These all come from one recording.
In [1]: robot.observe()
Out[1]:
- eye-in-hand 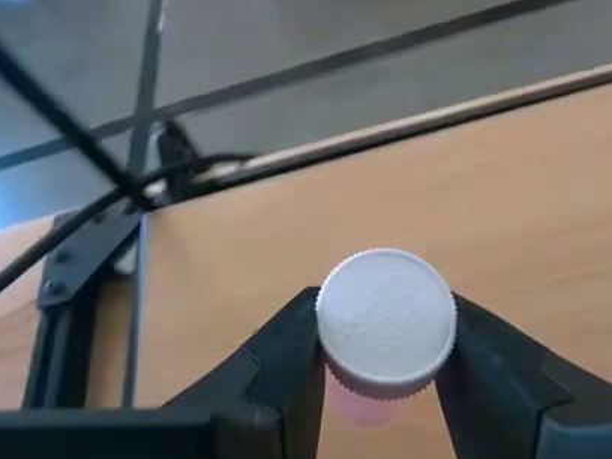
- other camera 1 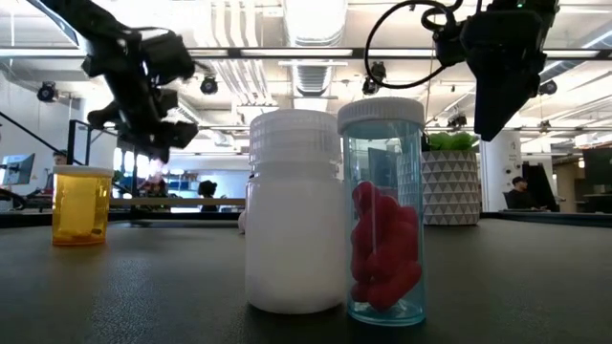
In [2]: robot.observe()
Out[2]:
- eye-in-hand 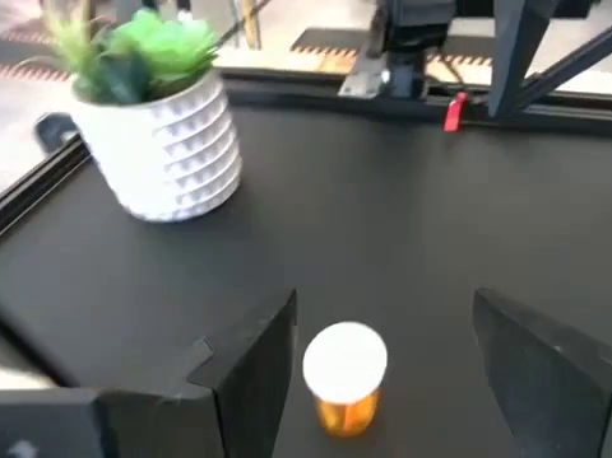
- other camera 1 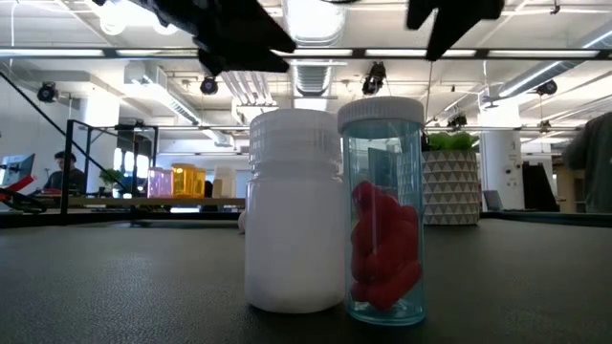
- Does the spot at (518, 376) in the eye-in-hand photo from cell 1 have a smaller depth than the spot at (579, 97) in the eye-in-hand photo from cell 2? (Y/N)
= Y
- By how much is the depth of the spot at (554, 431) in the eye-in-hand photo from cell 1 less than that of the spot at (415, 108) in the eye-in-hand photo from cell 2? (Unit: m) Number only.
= 0.470
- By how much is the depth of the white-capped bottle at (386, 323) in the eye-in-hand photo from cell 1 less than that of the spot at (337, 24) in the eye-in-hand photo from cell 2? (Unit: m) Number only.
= 3.026
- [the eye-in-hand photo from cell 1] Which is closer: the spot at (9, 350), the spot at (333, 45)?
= spot at (9, 350)
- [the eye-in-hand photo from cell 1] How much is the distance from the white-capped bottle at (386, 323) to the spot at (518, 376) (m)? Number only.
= 0.028
